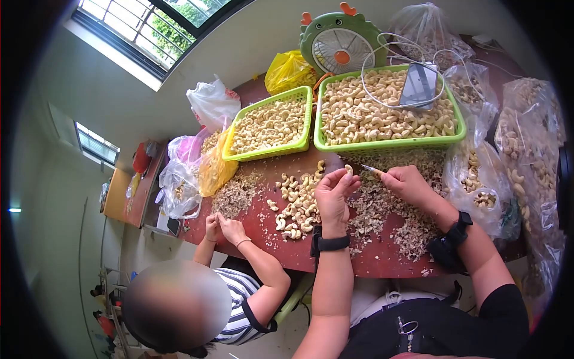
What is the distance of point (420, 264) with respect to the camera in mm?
280

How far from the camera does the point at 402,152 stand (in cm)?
35.9

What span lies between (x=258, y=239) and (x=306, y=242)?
0.494 ft

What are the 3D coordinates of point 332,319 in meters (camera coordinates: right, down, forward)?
(0.075, 0.247, 0.278)

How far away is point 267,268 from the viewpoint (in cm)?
40.9

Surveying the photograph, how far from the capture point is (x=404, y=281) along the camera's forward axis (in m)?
0.35

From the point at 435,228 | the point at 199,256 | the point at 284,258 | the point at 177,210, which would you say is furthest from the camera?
the point at 177,210

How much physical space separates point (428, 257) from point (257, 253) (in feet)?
1.29

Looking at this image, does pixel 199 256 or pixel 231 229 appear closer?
pixel 231 229

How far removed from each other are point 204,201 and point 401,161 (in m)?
0.72

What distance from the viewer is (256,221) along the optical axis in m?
0.53

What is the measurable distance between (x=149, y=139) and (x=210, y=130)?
4.680ft

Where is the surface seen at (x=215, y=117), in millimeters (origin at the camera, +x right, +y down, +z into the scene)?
(-376, -344, 797)

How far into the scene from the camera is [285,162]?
22.06 inches

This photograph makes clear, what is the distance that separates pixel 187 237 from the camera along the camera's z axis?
726 mm

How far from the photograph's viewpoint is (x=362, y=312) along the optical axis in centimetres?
35.5

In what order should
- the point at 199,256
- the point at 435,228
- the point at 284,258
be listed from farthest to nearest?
the point at 199,256, the point at 284,258, the point at 435,228

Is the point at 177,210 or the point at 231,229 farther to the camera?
the point at 177,210

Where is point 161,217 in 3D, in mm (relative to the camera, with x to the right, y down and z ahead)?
(-1340, 297, 1532)

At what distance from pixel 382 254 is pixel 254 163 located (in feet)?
1.61

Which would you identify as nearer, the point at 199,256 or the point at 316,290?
the point at 316,290

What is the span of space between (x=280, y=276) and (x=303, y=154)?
346 millimetres

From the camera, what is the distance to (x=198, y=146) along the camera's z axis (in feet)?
2.88
